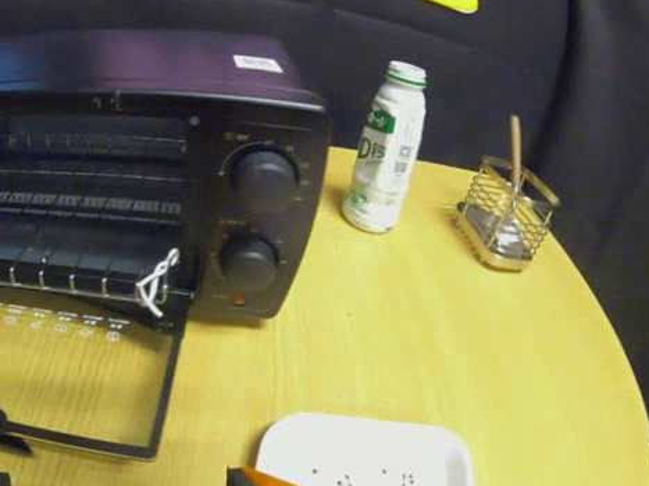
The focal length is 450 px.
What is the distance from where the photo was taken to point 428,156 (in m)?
0.870

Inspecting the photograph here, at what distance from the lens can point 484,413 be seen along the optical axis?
328 millimetres

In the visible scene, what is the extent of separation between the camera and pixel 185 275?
292mm

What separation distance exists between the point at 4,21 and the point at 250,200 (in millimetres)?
593

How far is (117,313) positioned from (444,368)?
0.266m

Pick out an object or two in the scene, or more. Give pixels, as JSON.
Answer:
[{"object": "black metal toaster oven", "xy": [84, 172]}]

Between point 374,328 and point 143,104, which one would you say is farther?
point 374,328

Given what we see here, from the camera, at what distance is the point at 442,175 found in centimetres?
68.6

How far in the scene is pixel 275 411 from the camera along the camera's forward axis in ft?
0.946

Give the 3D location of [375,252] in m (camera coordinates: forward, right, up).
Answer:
(0.476, 0.055, -0.009)

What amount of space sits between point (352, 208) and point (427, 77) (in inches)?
16.89

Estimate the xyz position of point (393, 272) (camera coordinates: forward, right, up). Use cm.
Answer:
(45.1, 7.0, -3.1)

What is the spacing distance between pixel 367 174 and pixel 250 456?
0.336 meters

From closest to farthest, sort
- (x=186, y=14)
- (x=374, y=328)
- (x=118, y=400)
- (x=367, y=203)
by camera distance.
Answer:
(x=118, y=400), (x=374, y=328), (x=367, y=203), (x=186, y=14)

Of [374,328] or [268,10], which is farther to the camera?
[268,10]

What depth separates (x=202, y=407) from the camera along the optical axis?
0.903ft

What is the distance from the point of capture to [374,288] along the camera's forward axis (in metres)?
0.426

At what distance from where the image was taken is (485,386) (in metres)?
0.352
